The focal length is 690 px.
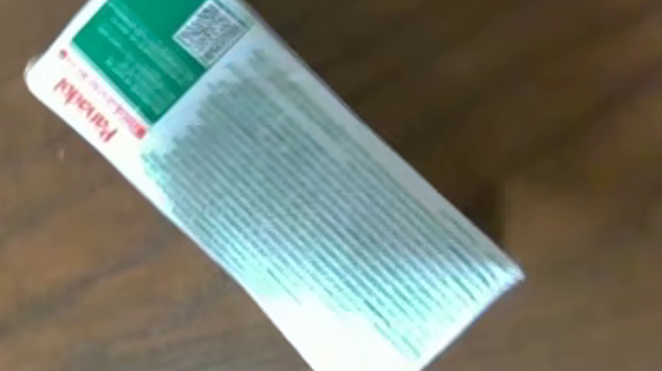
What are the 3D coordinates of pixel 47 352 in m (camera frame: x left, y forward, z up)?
(0.082, 0.189, -0.049)

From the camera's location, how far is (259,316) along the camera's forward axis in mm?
186

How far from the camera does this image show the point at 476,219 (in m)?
0.18

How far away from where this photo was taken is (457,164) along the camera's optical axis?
0.19m

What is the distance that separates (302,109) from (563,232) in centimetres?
7.4

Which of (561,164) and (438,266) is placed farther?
(561,164)

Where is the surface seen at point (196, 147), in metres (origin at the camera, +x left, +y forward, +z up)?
(0.032, 0.161, 0.009)

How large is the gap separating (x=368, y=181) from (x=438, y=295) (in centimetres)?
3.0

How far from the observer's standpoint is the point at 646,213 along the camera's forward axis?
7.16 inches

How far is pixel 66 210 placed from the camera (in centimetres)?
19.3

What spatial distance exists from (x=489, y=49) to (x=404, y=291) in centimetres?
7.2

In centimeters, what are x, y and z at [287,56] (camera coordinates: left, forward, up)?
(1.1, 16.5, 3.0)

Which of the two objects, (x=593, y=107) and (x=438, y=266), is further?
(x=593, y=107)

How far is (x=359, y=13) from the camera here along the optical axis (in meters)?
0.19

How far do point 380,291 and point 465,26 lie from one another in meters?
0.08

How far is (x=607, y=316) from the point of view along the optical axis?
7.07 inches

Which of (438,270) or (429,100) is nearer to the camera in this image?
(438,270)

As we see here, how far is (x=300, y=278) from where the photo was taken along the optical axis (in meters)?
0.15

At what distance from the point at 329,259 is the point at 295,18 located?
0.07 metres

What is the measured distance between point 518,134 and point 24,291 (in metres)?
0.14

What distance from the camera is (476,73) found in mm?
189
